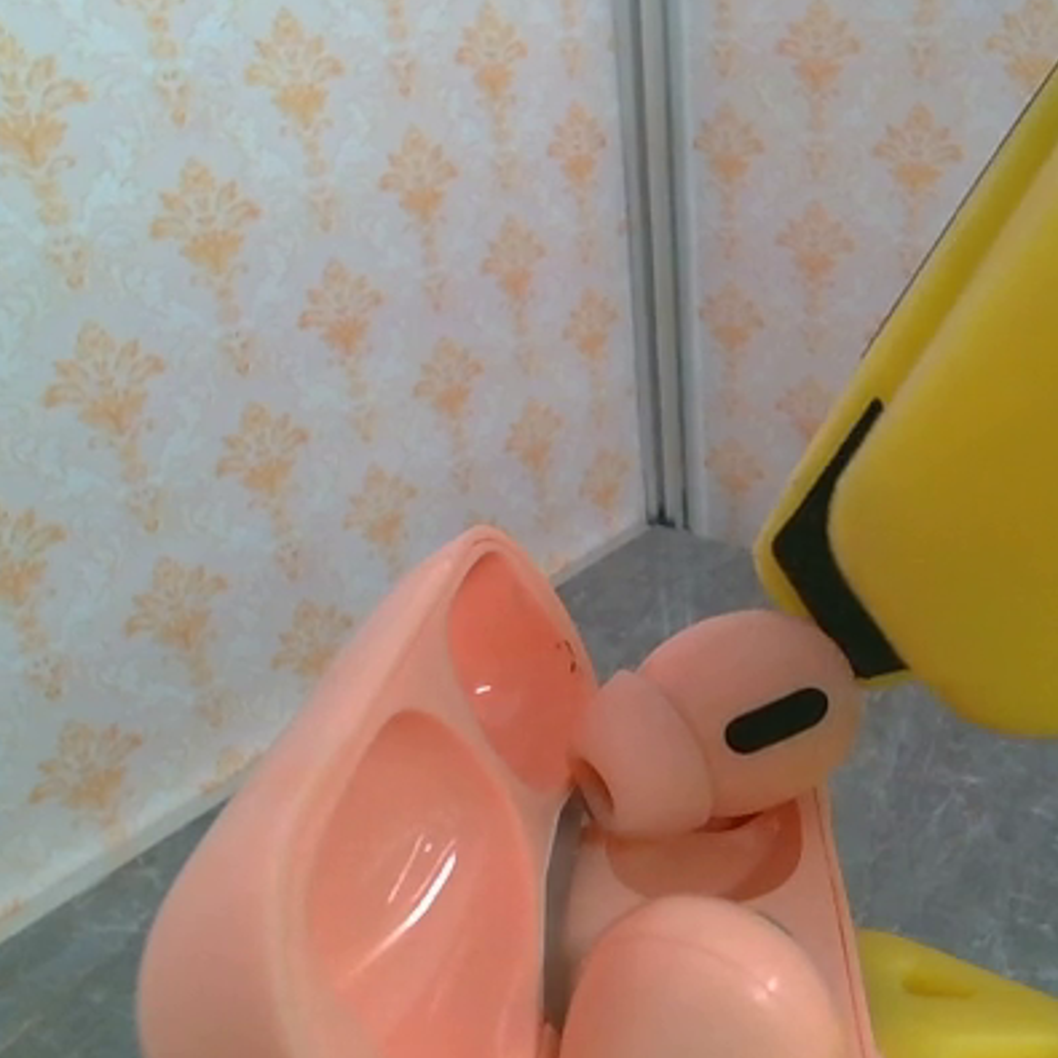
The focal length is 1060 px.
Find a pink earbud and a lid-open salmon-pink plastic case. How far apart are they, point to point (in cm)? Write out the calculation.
Pink earbud: at (737, 716), depth ≈ 7.8 cm
Lid-open salmon-pink plastic case: at (352, 1043), depth ≈ 5.2 cm
Offset across the image ≈ 2.4 cm
Depth offset = 7.8 - 5.2 = 2.6 cm
Total distance = √(offset across the image² + depth offset²) = √(2.4² + 2.6²) = 3.5 cm
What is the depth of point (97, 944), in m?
0.486
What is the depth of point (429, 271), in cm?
64.9
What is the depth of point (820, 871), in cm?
7.8
